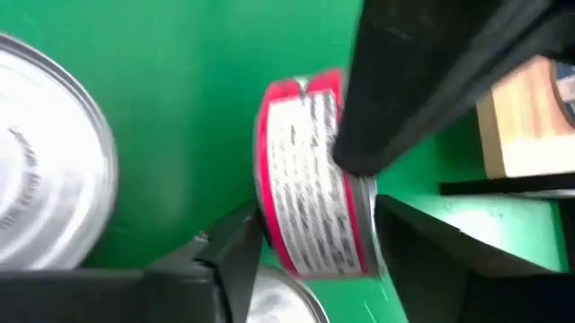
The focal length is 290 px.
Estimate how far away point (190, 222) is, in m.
0.132
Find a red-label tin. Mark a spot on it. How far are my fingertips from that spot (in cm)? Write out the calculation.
Where the fingertips would meet: pixel (316, 210), depth ≈ 10.9 cm
Red-label tin: pixel (310, 175), depth ≈ 9.0 cm
Forward = object depth - fingertip depth = 9.0 - 10.9 = -1.9 cm
Right of the fingertips ≈ -0.4 cm
Down from the fingertips ≈ -1.4 cm
Distance = sqrt(forward^2 + right^2 + down^2) = sqrt((-1.9)^2 + (-0.4)^2 + (-1.4)^2) = 2.4 cm
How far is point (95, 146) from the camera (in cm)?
9.4
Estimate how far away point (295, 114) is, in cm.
9.6
